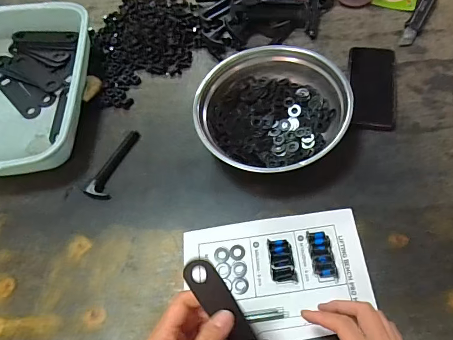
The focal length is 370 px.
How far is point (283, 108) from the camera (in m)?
0.50
